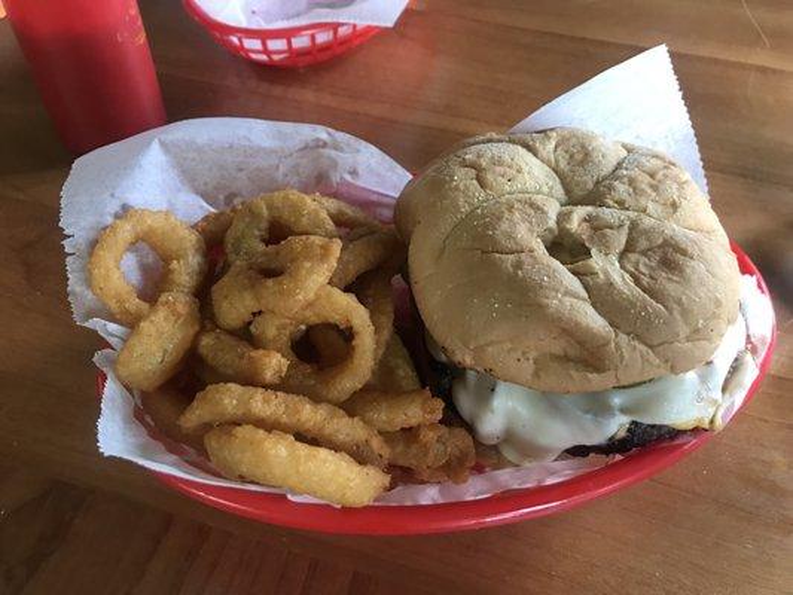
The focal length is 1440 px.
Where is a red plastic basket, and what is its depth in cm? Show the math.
Position in the image: (466, 510)
Edges: (162, 481), (752, 397)
Apparent size = sqrt((752 - 162)**2 + (481 - 397)**2) = 596 px
Actual size ~ 19.9 cm
Depth = focal length * actual size / apparent size = 1440 * 19.9 / 596 = 48.1 cm
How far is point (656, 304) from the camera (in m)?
0.467
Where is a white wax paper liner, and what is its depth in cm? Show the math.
Position in the image: (341, 173)
Edges: (67, 274), (698, 167)
Apparent size = sqrt((698 - 67)**2 + (274 - 167)**2) = 640 px
Actual size ~ 26.0 cm
Depth = focal length * actual size / apparent size = 1440 * 26.0 / 640 = 58.5 cm
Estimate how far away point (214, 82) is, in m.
0.685
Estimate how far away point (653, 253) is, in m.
0.477
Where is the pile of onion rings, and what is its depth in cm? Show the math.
Position in the image: (278, 348)
Edges: (118, 220), (466, 479)
Apparent size = sqrt((466 - 118)**2 + (479 - 220)**2) = 434 px
Actual size ~ 15.1 cm
Depth = focal length * actual size / apparent size = 1440 * 15.1 / 434 = 50.1 cm
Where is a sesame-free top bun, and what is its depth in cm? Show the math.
Position in the image: (566, 262)
Edges: (396, 220), (735, 301)
Apparent size = sqrt((735 - 396)**2 + (301 - 220)**2) = 349 px
Actual size ~ 11.6 cm
Depth = focal length * actual size / apparent size = 1440 * 11.6 / 349 = 47.9 cm
